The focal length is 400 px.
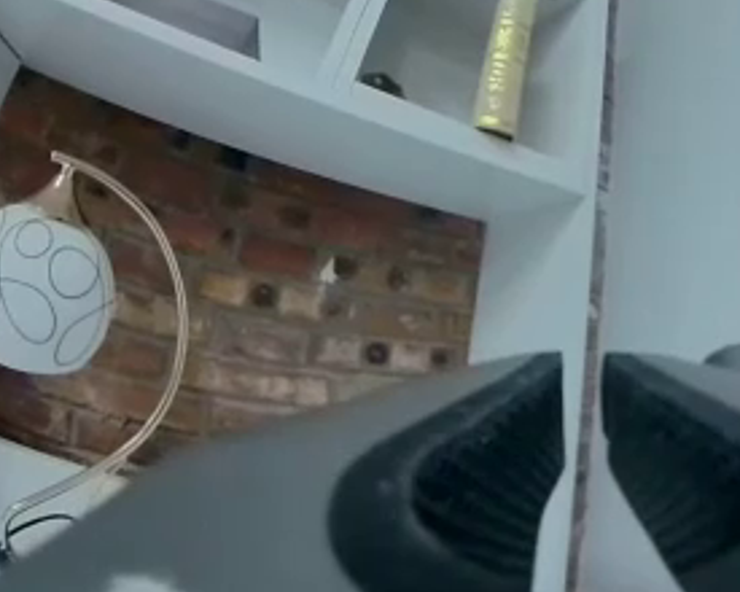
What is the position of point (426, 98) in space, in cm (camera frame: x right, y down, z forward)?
(7.0, -30.2, 59.5)

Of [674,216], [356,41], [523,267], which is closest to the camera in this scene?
[356,41]

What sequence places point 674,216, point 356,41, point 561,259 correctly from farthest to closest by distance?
1. point 674,216
2. point 561,259
3. point 356,41

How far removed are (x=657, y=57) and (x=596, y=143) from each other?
0.542 metres

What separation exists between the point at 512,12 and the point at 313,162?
305mm

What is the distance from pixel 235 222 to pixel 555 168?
0.446 metres

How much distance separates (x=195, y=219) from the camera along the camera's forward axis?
1.988 feet

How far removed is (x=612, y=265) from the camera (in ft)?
2.456

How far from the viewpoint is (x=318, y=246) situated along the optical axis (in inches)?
25.29

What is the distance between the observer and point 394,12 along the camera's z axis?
568 mm

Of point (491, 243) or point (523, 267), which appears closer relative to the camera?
point (523, 267)

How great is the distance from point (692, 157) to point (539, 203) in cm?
40.0

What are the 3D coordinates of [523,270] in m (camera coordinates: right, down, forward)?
(0.194, -0.027, 0.517)

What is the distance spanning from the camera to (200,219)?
1.993 ft

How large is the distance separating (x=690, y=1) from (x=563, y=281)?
2.535ft

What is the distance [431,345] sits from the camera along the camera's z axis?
0.684 metres

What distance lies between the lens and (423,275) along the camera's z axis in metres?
0.676

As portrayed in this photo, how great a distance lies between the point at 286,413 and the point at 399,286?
0.245 m

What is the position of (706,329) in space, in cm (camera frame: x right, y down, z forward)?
(52.2, 9.7, 53.1)

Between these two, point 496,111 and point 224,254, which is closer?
point 496,111

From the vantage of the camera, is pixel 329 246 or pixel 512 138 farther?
pixel 329 246

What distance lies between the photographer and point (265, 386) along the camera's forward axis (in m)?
0.637

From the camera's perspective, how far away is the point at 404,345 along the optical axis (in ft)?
2.218
